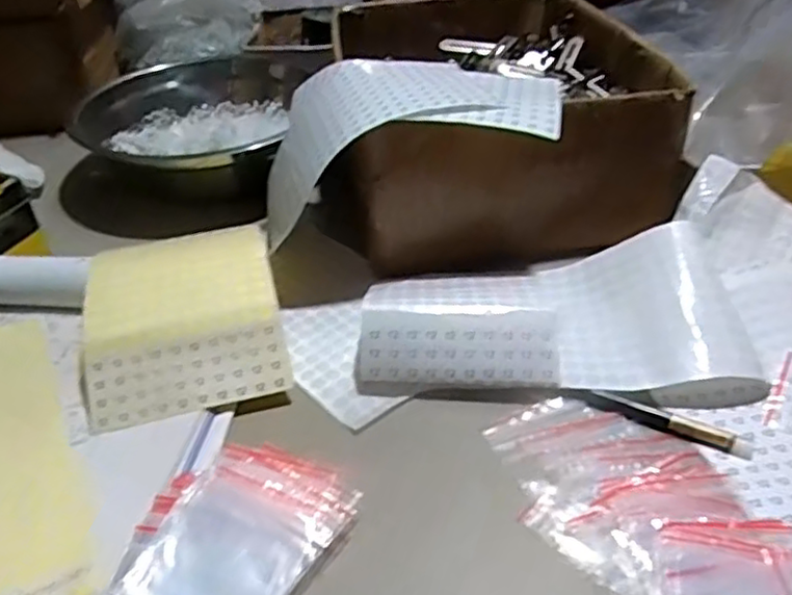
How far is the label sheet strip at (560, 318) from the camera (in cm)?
48.0
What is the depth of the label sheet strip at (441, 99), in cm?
56.0
